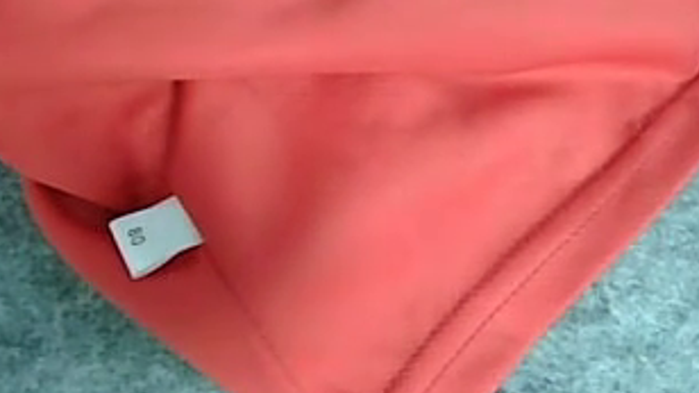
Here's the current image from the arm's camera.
Operator: From the camera, how far is the small white tag?
(1) 19 centimetres (2) 9 centimetres (3) 40 centimetres (4) 5 centimetres
Robot: (1) 19 centimetres
